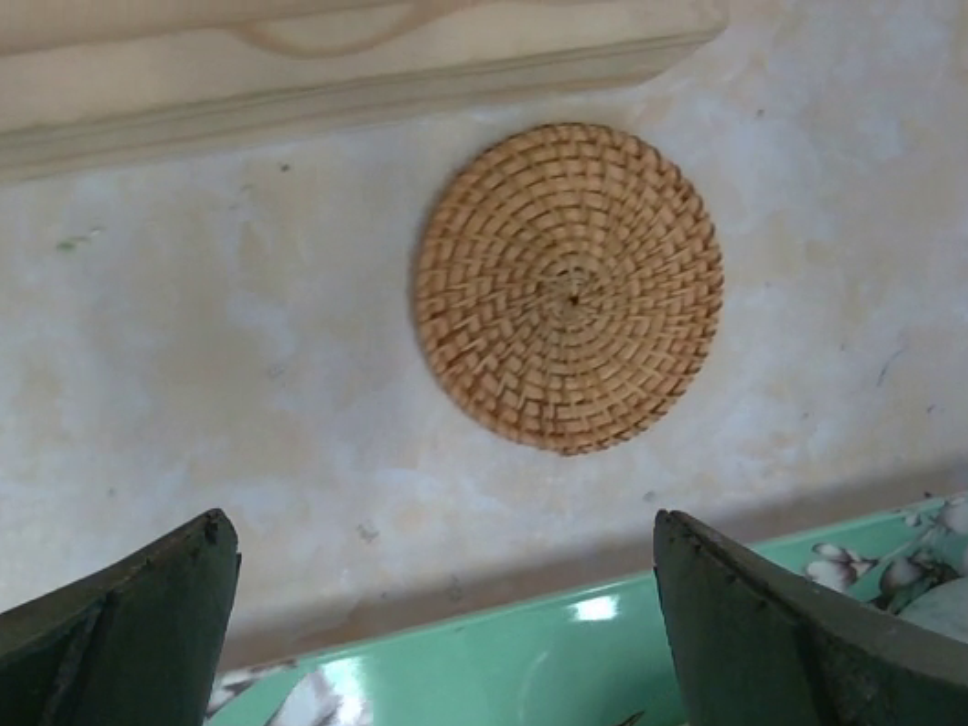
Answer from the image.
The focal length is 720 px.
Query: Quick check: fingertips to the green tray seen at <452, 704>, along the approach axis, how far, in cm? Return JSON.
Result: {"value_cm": 1}
